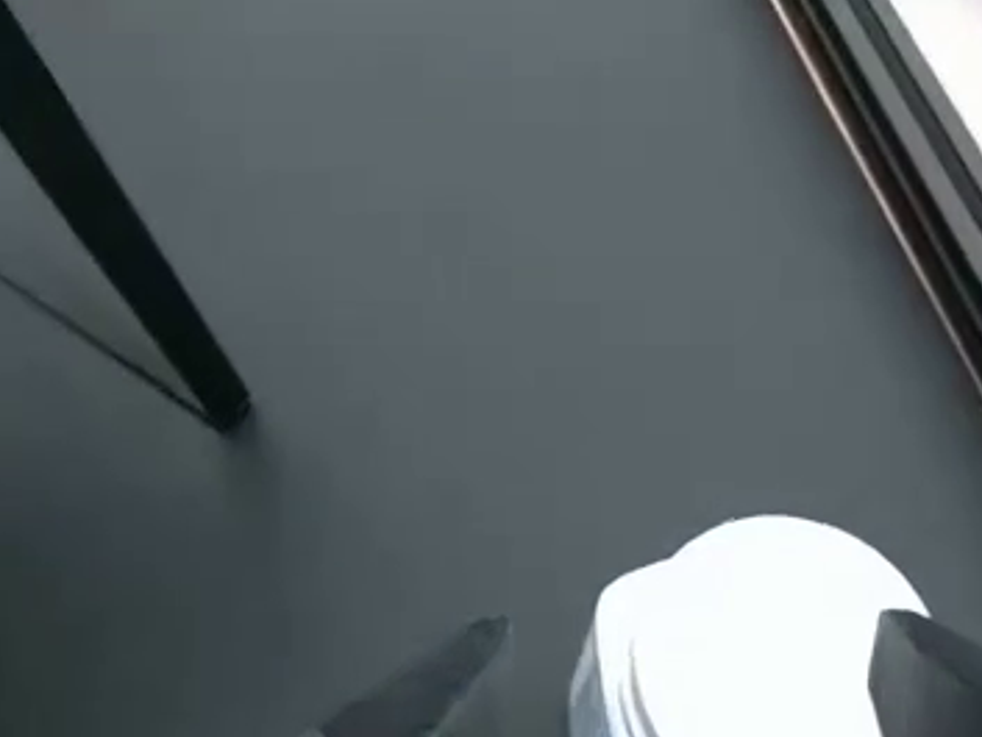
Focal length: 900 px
Please tell me the depth of the white bottle at <755, 718> as seen from the camera. In inches, please. Answer in JSON. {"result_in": 4}
